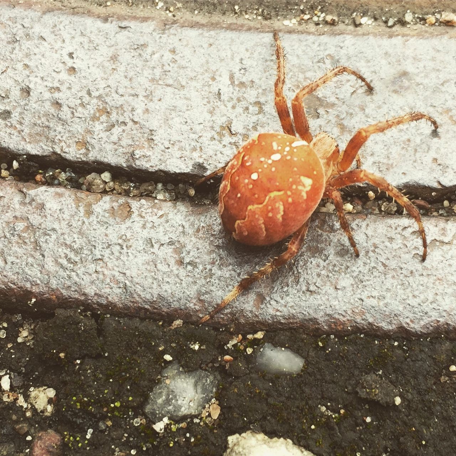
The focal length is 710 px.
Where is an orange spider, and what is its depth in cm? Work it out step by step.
Location: (295, 177)
Edge pixels: (201, 321), (370, 86)
Size in the image = √((370 - 201)² + (321 - 86)²) = 289 px
Real size ≈ 3.5 cm
Distance = focal length × real size / size in the image = 710 × 3.5 / 289 = 8.6 cm
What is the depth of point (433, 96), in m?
0.097
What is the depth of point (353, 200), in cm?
9.6
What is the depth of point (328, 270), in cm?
9.2
